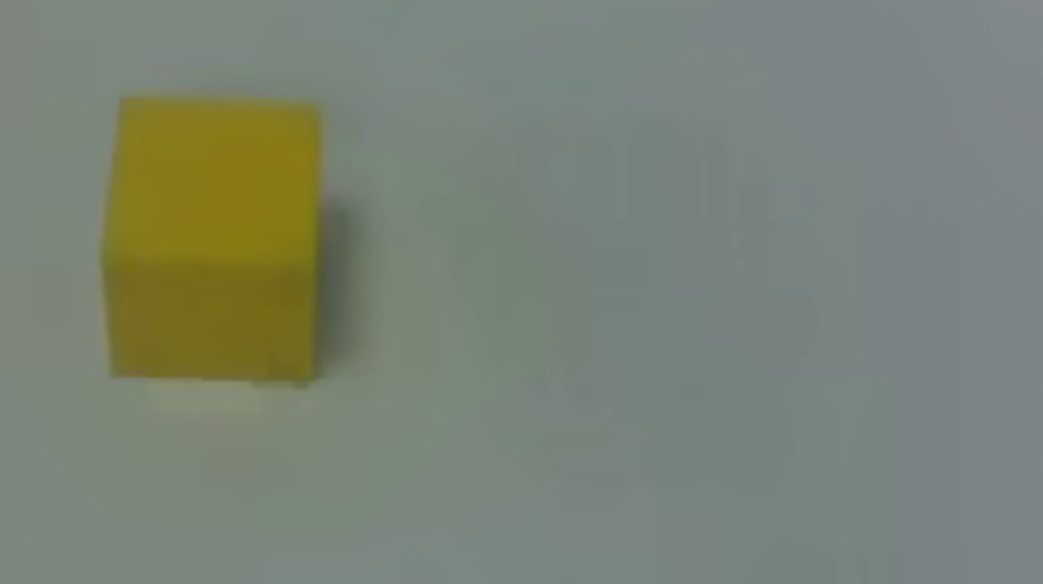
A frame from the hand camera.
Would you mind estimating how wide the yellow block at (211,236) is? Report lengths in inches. The yellow block at (211,236) has a width of 1.6 in.
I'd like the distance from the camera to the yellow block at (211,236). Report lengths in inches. From the viewpoint of this photo, the yellow block at (211,236) is 15.5 in away.
